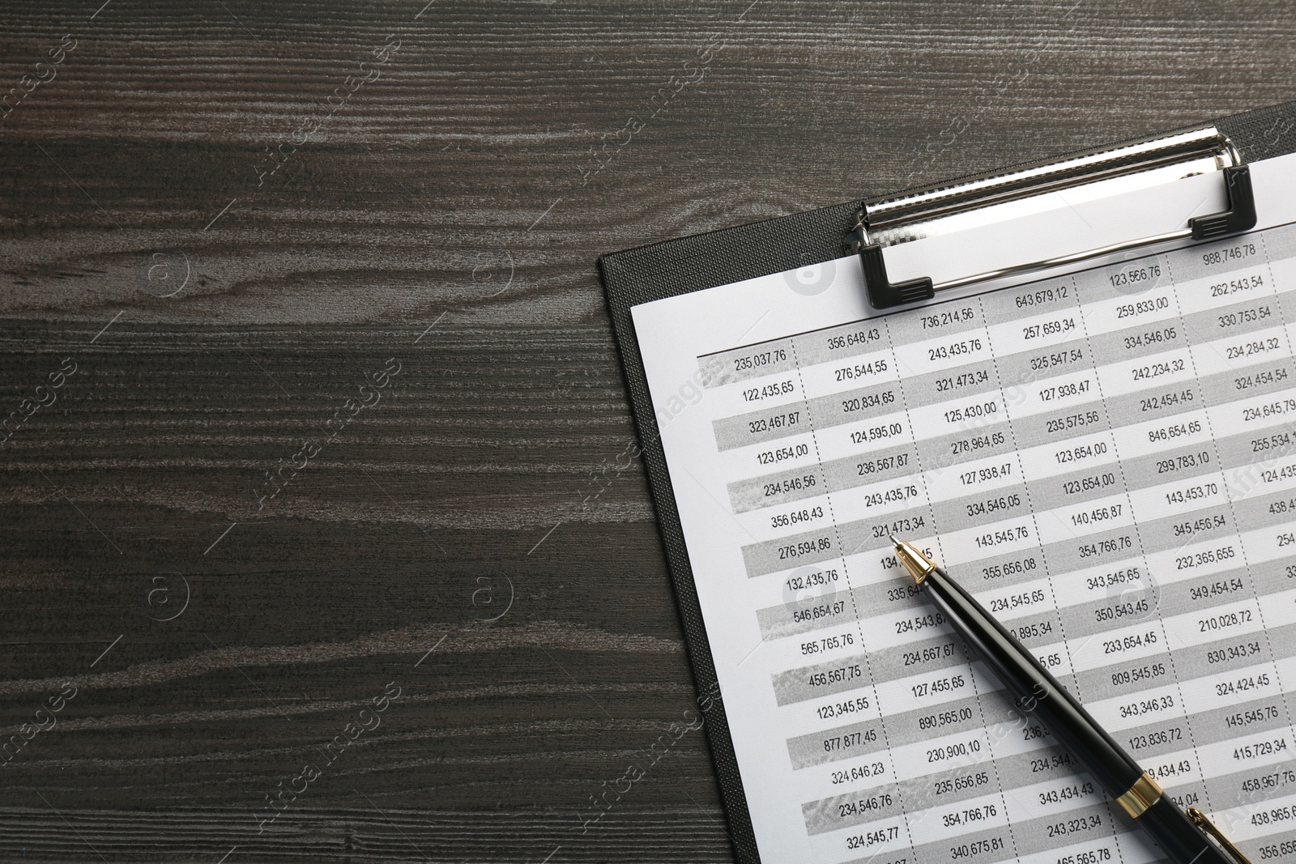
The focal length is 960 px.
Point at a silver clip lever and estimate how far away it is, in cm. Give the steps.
Location: (1043, 181)
Endpoints: (849, 248), (1246, 166)
Size in pixels = √((1246 - 849)² + (248 - 166)²) = 405 px
Real size ≈ 12.0 cm
Distance = focal length · real size / size in pixels = 960 · 12.0 / 405 = 28.4 cm
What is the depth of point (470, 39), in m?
0.297
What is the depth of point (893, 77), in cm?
29.5
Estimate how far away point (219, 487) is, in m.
0.295
